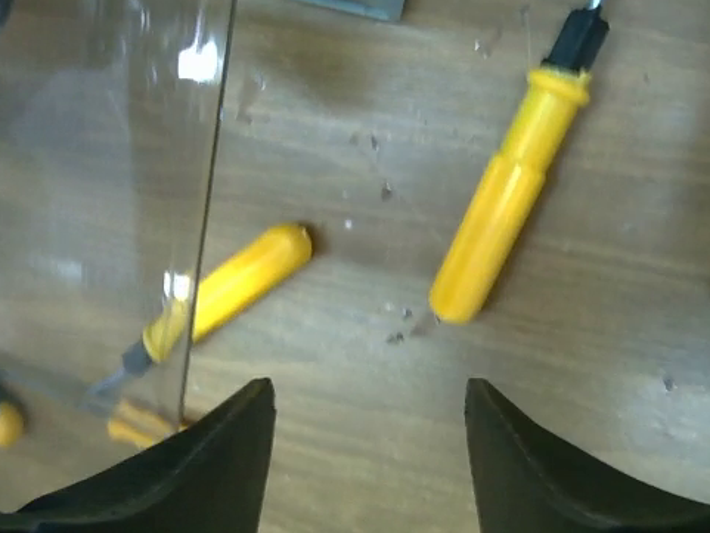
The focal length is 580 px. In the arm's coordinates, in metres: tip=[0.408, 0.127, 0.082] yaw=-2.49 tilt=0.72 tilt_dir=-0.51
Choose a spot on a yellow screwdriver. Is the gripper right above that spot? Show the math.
Yellow screwdriver: at (507, 204)
Going straight down, the gripper lands at: (434, 334)
Gap right in the picture ≈ 0.027 m
Gap up in the picture ≈ 0.046 m
Picture right, in the arm's axes = (cos(yaw), sin(yaw)) = (cos(-2.49), sin(-2.49)) = (-0.795, -0.606)
Picture up, in the arm's axes = (-sin(yaw), cos(yaw)) = (0.606, -0.795)
Move = gap right × picture right + gap up × picture up = 0.027 × (-0.795, -0.606) + 0.046 × (0.606, -0.795) = (0.006, -0.053) m
New position = tip + move = (0.408, 0.127) + (0.006, -0.053) = (0.414, 0.074) m
Distance to move = √(0.006² + (-0.053)²) = 0.053 m
Lined up (within 0.02 m)? 0.053 ≥ 0.02, so no
